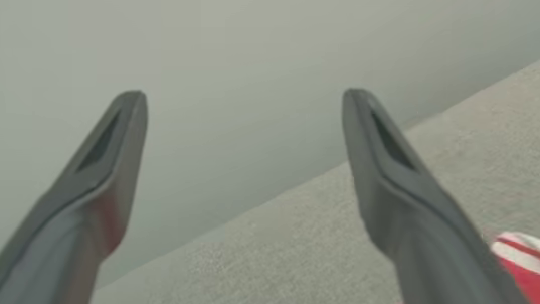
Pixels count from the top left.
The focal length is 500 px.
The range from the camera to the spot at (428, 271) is 3.0in.
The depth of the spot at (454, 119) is 19.2in.
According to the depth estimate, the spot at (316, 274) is 13.6in from the camera.
